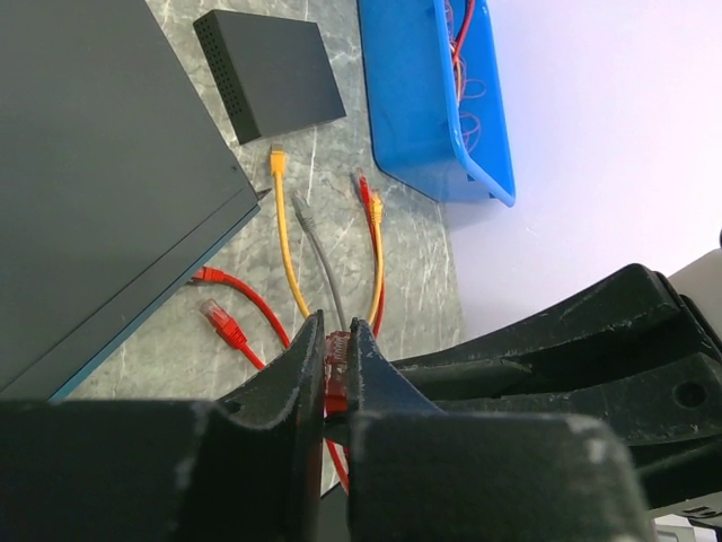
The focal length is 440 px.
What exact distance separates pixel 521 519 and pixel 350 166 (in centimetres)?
52.5

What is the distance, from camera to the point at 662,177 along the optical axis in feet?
2.209

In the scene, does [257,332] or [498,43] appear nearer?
[257,332]

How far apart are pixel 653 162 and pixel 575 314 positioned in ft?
2.214

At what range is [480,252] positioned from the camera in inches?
32.29

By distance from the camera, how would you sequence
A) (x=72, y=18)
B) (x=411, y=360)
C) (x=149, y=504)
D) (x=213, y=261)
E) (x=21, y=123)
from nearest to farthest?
1. (x=149, y=504)
2. (x=411, y=360)
3. (x=21, y=123)
4. (x=72, y=18)
5. (x=213, y=261)

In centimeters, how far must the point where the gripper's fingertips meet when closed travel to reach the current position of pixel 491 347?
5.5

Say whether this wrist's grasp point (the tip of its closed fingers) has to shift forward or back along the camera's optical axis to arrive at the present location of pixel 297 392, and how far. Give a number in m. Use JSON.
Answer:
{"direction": "back", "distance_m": 0.065}

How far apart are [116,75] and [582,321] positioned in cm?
25.8

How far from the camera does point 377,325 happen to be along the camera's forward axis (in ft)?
1.723

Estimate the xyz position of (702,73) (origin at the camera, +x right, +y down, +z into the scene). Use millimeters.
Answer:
(506, -295, 645)

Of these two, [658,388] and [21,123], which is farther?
[21,123]

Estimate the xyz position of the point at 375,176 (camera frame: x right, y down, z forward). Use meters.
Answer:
(0.021, -0.128, 0.583)

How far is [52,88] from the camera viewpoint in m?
0.208

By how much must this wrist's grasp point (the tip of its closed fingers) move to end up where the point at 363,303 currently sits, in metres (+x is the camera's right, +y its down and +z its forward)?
(0.011, 0.016, 0.364)

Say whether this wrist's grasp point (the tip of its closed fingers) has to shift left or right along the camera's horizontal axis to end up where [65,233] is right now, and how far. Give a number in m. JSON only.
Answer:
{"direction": "left", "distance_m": 0.131}

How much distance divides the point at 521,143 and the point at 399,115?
12.68 inches

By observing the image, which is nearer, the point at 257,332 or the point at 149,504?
the point at 149,504

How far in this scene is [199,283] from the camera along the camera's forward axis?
0.319 m

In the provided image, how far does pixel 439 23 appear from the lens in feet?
1.688

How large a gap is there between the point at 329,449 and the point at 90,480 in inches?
0.84

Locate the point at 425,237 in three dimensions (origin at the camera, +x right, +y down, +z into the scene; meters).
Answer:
(0.106, -0.058, 0.708)

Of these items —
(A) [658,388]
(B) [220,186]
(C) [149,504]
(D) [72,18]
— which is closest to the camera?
(C) [149,504]

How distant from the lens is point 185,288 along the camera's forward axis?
0.307 meters

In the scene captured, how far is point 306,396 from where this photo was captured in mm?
85

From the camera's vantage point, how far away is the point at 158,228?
9.70 inches

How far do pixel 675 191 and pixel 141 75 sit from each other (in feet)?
2.411
